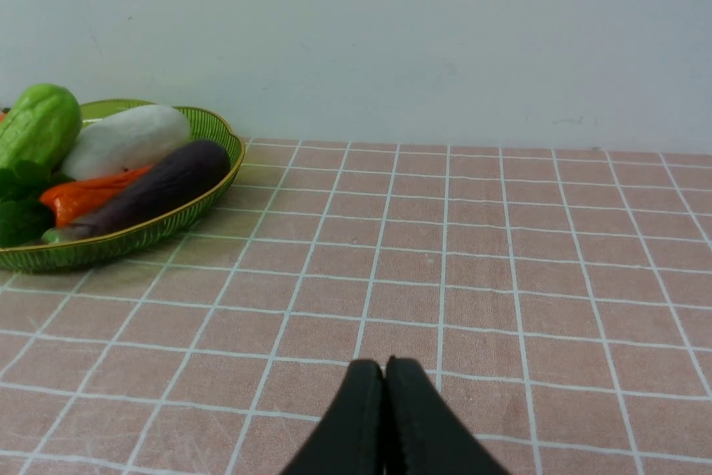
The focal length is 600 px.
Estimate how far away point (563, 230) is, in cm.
43.8
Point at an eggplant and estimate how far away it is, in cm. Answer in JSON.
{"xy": [195, 167], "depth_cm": 42.4}
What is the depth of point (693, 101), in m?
0.512
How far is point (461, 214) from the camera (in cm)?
46.0
